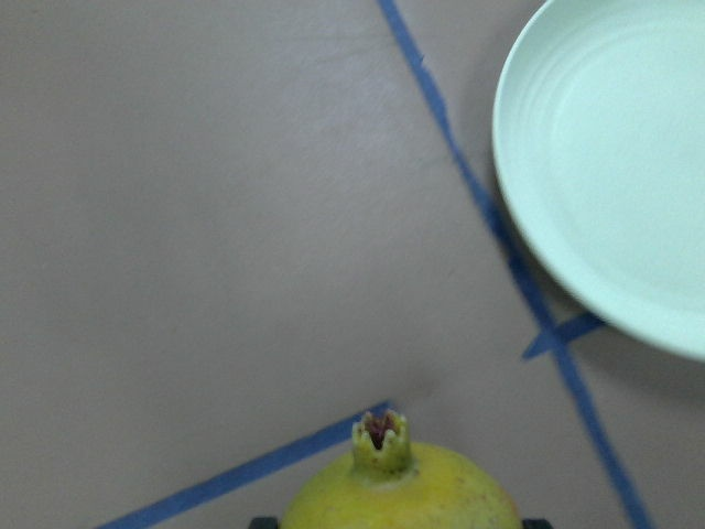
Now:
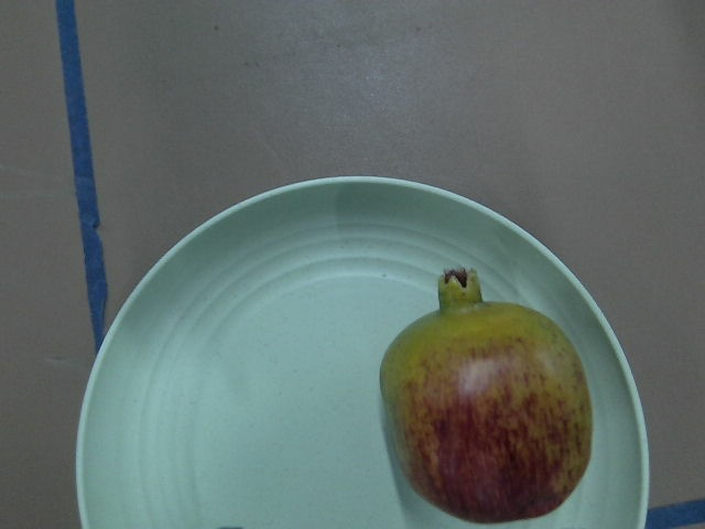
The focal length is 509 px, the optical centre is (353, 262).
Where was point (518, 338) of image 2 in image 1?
out of view
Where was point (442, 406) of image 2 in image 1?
out of view
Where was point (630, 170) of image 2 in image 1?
out of view
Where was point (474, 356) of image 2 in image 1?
out of view
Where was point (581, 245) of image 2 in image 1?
out of view
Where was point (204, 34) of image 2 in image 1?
out of view
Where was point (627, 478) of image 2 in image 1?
out of view
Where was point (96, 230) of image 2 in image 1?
[421, 64]
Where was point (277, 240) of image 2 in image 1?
[582, 23]
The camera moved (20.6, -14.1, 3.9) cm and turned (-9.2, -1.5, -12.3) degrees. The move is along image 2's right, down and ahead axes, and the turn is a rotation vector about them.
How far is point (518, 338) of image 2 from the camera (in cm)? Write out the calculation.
Same point in image 1: out of view, so can't triangulate
Estimated depth ≈ 16.0 cm
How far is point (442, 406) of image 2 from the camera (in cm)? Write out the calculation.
Same point in image 1: out of view, so can't triangulate
Estimated depth ≈ 15.8 cm
